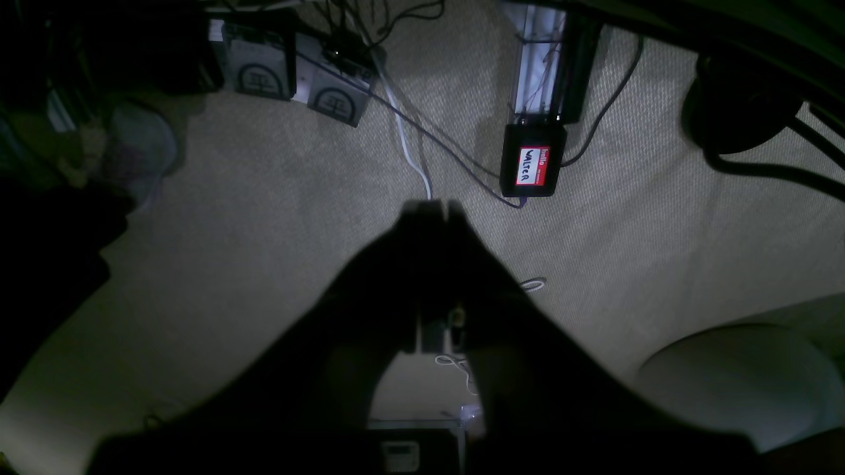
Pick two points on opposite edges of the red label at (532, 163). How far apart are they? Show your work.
True span ≈ 6.7 cm
Edge pixels: (530, 185), (535, 146)
Span in pixels = √((535 - 530)² + (185 - 146)²) = 39 px
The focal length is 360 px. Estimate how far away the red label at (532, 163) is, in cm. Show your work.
Distance from the camera = focal length · true span / span in pixels = 360 · 6.7 / 39 = 61.8 cm
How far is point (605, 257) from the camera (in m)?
0.837
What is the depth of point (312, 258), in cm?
87.6
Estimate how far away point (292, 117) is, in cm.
66.1
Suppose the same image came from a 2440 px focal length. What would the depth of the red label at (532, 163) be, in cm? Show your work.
Distance from the camera = focal length · true span / span in pixels = 2440 · 6.7 / 39 = 419.2 cm
